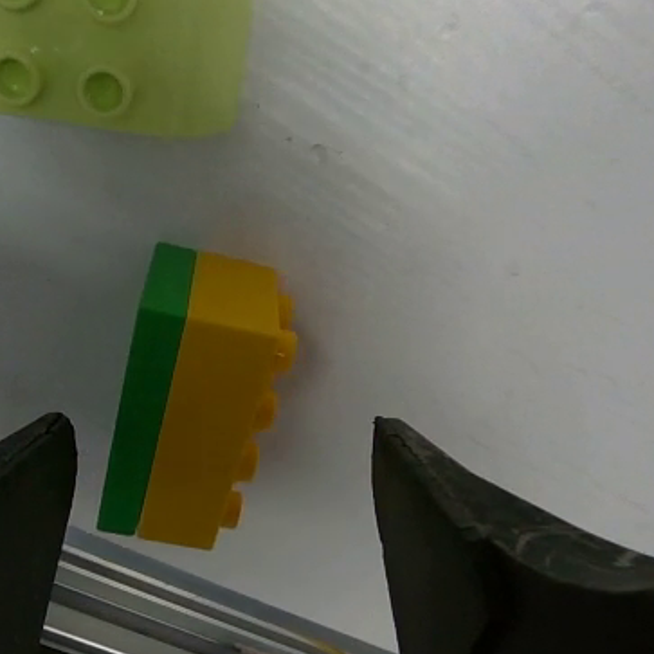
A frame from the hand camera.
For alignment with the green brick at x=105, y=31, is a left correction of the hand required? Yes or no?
yes
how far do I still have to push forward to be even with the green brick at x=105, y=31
4.0 centimeters
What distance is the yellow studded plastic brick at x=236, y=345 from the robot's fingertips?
2.0 centimeters
